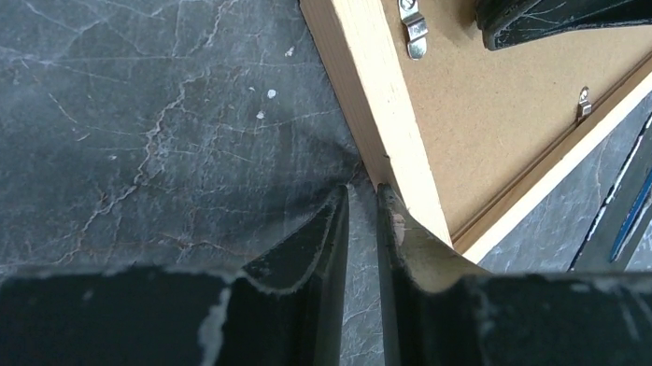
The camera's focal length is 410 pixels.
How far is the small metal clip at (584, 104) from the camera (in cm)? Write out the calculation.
True size ≈ 1.7 cm
Opposite edges: (583, 119), (587, 87)
Size in the image = √((587 - 583)² + (119 - 87)²) = 32 px
Distance = focal length × true size / size in the image = 410 × 1.7 / 32 = 21.8 cm
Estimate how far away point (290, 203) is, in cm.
14.0
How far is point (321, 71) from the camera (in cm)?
13.0
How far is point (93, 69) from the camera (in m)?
0.094
